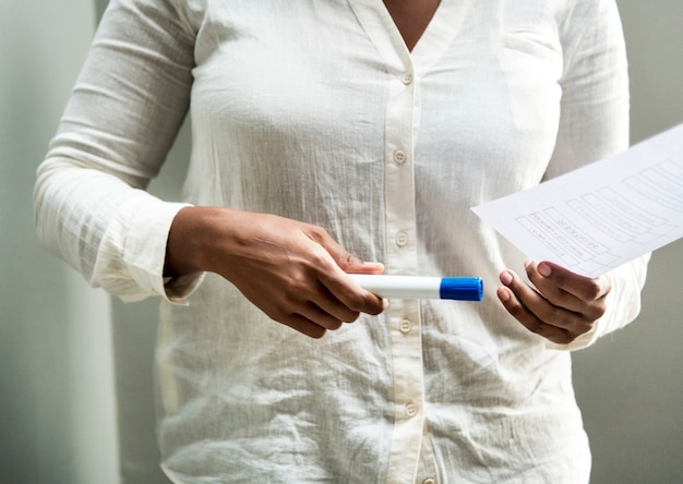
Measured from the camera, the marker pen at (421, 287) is 946 millimetres away.
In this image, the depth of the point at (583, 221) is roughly 966 millimetres.
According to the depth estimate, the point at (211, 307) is 1145 millimetres from the camera.
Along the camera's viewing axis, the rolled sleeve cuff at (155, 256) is 1058 millimetres out.
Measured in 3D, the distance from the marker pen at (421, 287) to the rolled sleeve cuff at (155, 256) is 247 millimetres.
